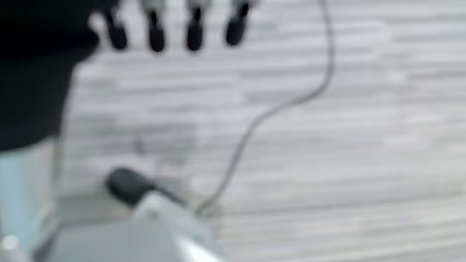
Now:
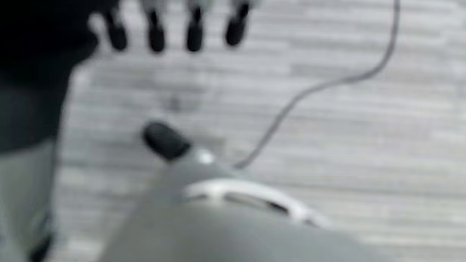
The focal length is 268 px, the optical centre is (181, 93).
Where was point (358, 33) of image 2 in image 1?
[300, 59]
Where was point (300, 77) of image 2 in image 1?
[254, 104]
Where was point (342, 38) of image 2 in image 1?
[287, 65]
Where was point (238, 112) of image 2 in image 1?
[201, 145]
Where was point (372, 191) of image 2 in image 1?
[340, 206]
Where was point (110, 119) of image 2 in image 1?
[75, 170]
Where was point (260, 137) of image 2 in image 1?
[225, 167]
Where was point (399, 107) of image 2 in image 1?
[349, 121]
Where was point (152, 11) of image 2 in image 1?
on the gripper
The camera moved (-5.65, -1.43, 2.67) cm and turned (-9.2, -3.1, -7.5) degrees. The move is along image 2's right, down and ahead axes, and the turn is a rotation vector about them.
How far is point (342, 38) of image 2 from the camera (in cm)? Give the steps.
Same point in image 1: (287, 65)
Lens distortion: small
With the camera's turn undone = (287, 65) rotated by (9.2, 3.1, 7.5) degrees = (313, 35)
Parallax in x = 313 − 342 = -29 px
Pixels from centre = 313 − 181 = 132 px
Depth = (focal length × move right − pixels from centre × move ahead) ÷ parallax = (268 × (-5.65) − 132 × 2.67) ÷ (-29) = (-1514.2 − 352.44) ÷ (-29) = -1866.64 ÷ (-29) = 64.4 cm
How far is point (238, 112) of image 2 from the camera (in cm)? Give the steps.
Same point in image 1: (201, 145)
Lens distortion: small
With the camera's turn undone = (201, 145) rotated by (9.2, 3.1, 7.5) degrees = (211, 105)
Parallax in x = 211 − 238 = -27 px
Pixels from centre = 211 − 181 = 30 px
Depth = (focal length × move right − pixels from centre × move ahead) ÷ parallax = (268 × (-5.65) − 30 × 2.67) ÷ (-27) = (-1514.2 − 80.1) ÷ (-27) = -1594.3 ÷ (-27) = 59.0 cm
